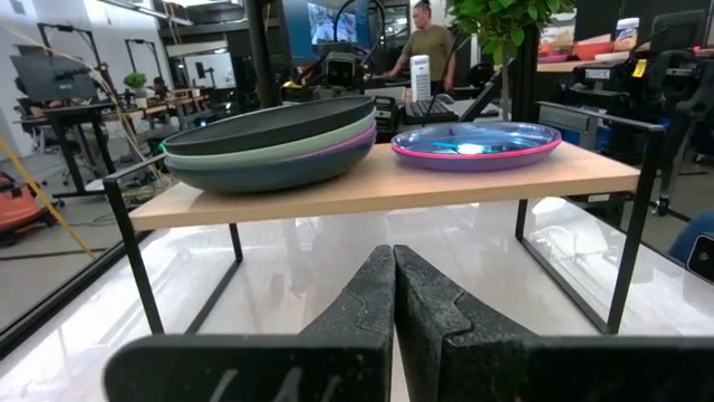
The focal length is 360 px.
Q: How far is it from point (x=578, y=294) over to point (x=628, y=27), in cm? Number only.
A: 217.2
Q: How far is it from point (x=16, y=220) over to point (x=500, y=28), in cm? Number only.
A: 388.4
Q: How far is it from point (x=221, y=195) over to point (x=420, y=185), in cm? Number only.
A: 17.0
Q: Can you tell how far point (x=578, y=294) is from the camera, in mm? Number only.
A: 375
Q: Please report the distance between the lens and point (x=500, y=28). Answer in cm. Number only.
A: 59.4
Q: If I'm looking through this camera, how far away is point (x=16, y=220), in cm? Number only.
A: 294.4
